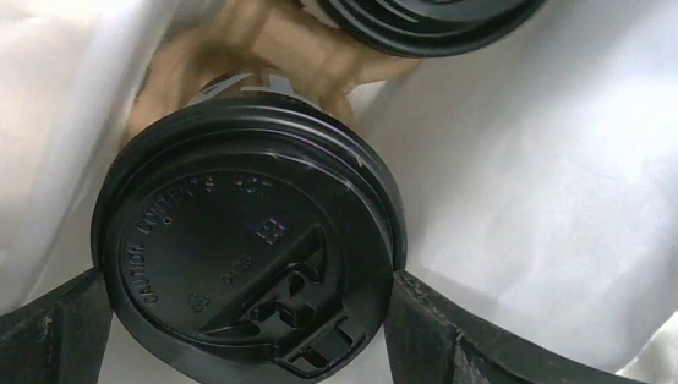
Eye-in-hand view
The real-world distance between point [99, 213] and point [295, 254] is approximately 2.1in.
The distance from the camera to point [268, 346] is 5.9in.
The camera's distance to point [99, 213] comes out to 5.1in.
Along the camera's viewing axis, point [295, 254] is 5.5in out.
Of the two, point [419, 327] and point [236, 272], the one nearest the camera is point [419, 327].
